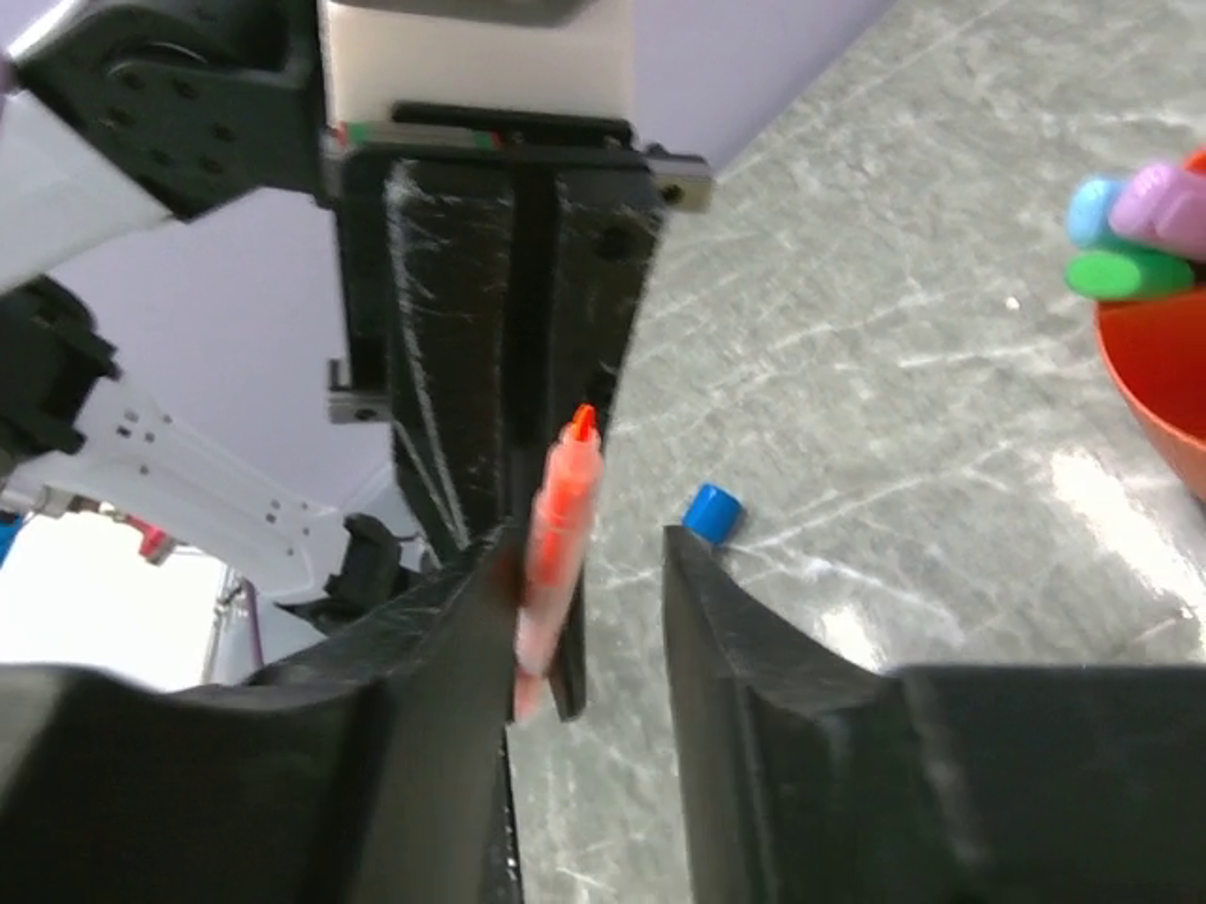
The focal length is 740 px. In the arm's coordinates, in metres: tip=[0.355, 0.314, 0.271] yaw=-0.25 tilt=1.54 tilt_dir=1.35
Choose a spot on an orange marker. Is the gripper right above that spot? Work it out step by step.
Orange marker: at (562, 509)
Spot straight below the gripper: (1026, 779)
Gap right in the image ≈ 0.018 m, after correcting for the viewing angle (in raw pixels, the point is left of the landing spot)
Gap up in the image ≈ -0.012 m, after correcting for the viewing angle (in raw pixels, the point is above the landing spot)
Image right, in the arm's axes = (cos(yaw), sin(yaw)) = (cos(-0.25), sin(-0.25)) = (0.969, -0.247)
Image up, in the arm's axes = (-sin(yaw), cos(yaw)) = (0.247, 0.969)
Move = gap right · image right + gap up · image up = 0.018 · (0.969, -0.247) + (-0.012) · (0.247, 0.969) = (0.014, -0.016) m
Goal = tip + move = (0.355, 0.314) + (0.014, -0.016) = (0.369, 0.298) m
Length of the move = √(0.014² + (-0.016)²) = 0.021 m
Lined up (within 0.02 m)? 0.021 ≥ 0.02, so no
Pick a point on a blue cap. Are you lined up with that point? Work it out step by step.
Blue cap: at (713, 513)
Spot straight below the gripper: (1026, 779)
Gap right in the image ≈ -0.126 m
Gap up in the image ≈ 0.171 m
Image right, in the arm's axes = (cos(yaw), sin(yaw)) = (cos(-0.25), sin(-0.25)) = (0.969, -0.247)
Image up, in the arm's axes = (-sin(yaw), cos(yaw)) = (0.247, 0.969)
Move = gap right · image right + gap up · image up = -0.126 · (0.969, -0.247) + 0.171 · (0.247, 0.969) = (-0.080, 0.197) m
Goal = tip + move = (0.355, 0.314) + (-0.080, 0.197) = (0.275, 0.511) m
Length of the move = √((-0.080)² + 0.197²) = 0.213 m
Lined up (within 0.02 m)? 0.213 ≥ 0.02, so no
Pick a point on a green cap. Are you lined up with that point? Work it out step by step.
Green cap: at (1137, 272)
Spot straight below the gripper: (1026, 779)
Gap right in the image ≈ 0.113 m
Gap up in the image ≈ 0.116 m
Image right, in the arm's axes = (cos(yaw), sin(yaw)) = (cos(-0.25), sin(-0.25)) = (0.969, -0.247)
Image up, in the arm's axes = (-sin(yaw), cos(yaw)) = (0.247, 0.969)
Move = gap right · image right + gap up · image up = 0.113 · (0.969, -0.247) + 0.116 · (0.247, 0.969) = (0.138, 0.084) m
Goal = tip + move = (0.355, 0.314) + (0.138, 0.084) = (0.493, 0.398) m
Length of the move = √(0.138² + 0.084²) = 0.162 m
Lined up (within 0.02 m)? 0.162 ≥ 0.02, so no
